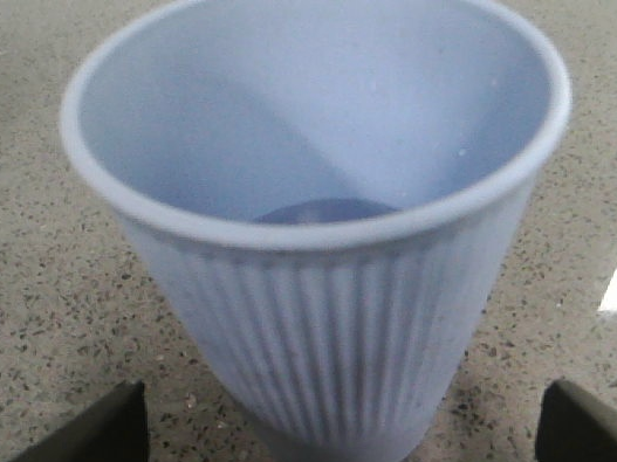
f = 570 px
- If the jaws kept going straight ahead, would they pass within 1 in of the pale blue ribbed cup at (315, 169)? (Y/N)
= N
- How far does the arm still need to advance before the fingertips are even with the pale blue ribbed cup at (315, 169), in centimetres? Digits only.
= 5.4
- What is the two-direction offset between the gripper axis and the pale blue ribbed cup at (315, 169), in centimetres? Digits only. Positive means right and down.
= -1.0, -4.2
